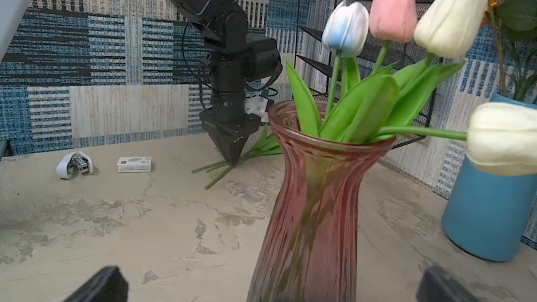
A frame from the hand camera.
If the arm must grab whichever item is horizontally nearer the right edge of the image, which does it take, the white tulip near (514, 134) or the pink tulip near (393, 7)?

the white tulip

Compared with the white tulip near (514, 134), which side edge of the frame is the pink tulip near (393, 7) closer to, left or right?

left

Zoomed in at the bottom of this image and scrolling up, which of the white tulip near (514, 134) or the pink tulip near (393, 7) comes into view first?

the white tulip

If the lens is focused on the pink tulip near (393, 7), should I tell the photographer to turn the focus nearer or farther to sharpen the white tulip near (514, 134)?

nearer

